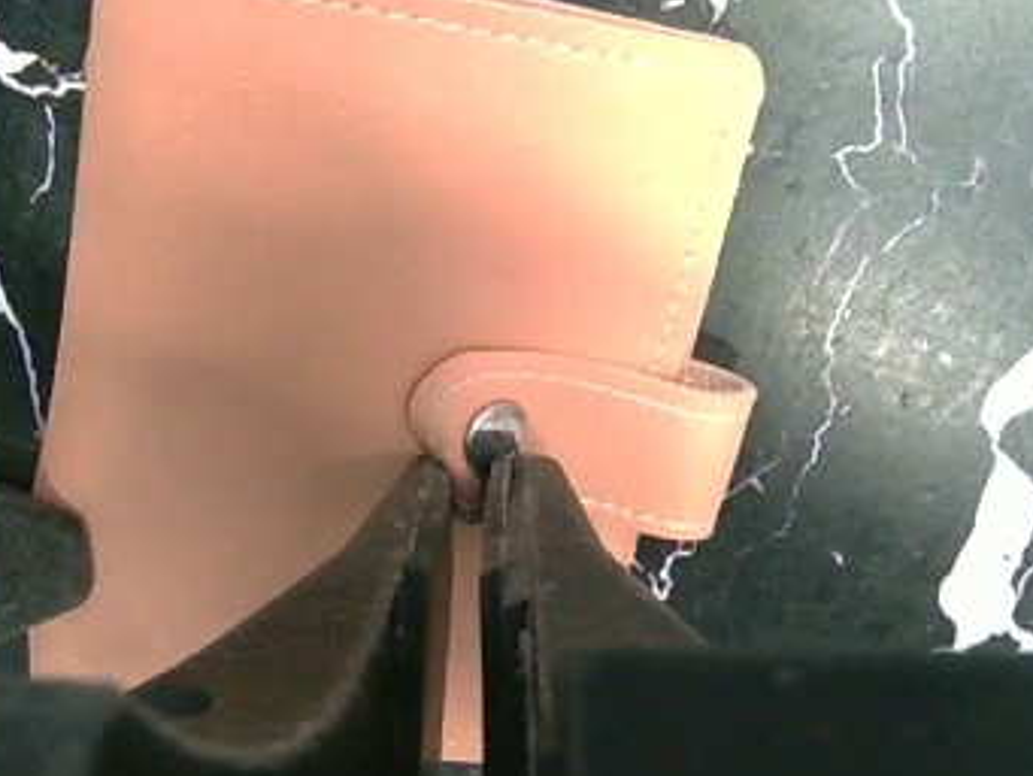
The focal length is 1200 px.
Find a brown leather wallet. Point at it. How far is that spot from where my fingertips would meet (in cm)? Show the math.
Where the fingertips would meet: pixel (476, 479), depth: about 14.9 cm
Brown leather wallet: pixel (389, 198), depth: about 13.4 cm
Forward = object depth - fingertip depth = 13.4 - 14.9 = -1.5 cm
Right of the fingertips: about -0.9 cm
Down from the fingertips: about -3.3 cm
Distance = sqrt(forward^2 + right^2 + down^2) = sqrt((-1.5)^2 + (-0.9)^2 + (-3.3)^2) = 3.7 cm
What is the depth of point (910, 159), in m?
0.15
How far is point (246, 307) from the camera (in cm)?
13.8
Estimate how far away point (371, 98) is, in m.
0.13
